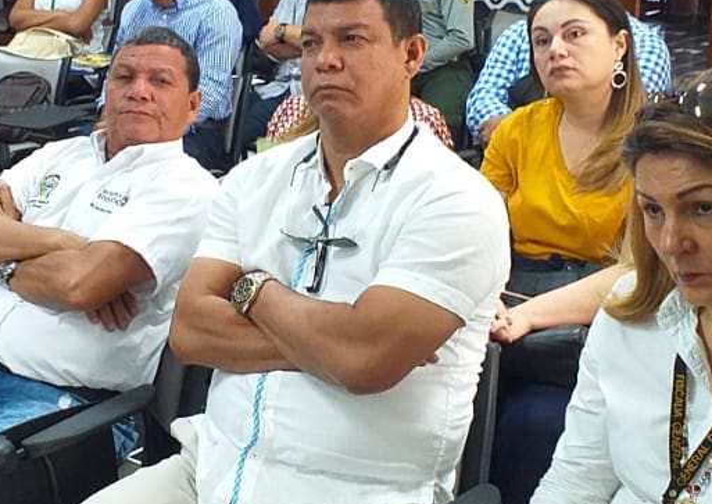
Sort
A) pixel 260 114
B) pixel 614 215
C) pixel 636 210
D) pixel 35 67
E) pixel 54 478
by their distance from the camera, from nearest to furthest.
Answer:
pixel 636 210, pixel 54 478, pixel 614 215, pixel 35 67, pixel 260 114

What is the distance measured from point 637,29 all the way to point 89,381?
2.13m

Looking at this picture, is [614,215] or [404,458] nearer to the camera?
[404,458]

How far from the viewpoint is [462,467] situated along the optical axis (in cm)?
206

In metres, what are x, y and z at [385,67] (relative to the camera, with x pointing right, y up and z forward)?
(0.04, 0.28, 2.04)

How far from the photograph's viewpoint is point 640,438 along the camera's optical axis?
5.39 feet

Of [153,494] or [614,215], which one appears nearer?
[153,494]

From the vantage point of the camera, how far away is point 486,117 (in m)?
3.85

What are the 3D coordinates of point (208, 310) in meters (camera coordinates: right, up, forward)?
(-0.22, -0.09, 2.00)

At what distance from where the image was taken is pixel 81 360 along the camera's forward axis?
2320 millimetres

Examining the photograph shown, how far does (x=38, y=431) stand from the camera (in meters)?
2.05

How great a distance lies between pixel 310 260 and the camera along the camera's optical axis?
2.03m

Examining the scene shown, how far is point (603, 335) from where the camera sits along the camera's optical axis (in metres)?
1.72

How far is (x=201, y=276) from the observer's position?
6.76ft

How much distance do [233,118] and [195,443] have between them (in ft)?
11.0

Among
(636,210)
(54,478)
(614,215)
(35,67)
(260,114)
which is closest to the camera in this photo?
(636,210)

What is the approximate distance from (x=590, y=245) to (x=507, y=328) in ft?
1.93

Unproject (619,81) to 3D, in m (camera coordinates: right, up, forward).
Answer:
(0.56, 0.37, 2.92)

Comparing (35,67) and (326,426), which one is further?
(35,67)

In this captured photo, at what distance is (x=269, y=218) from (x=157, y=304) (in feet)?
1.24

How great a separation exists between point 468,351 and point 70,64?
3.20m

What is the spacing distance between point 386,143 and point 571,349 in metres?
0.48

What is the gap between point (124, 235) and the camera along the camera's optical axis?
2273 millimetres
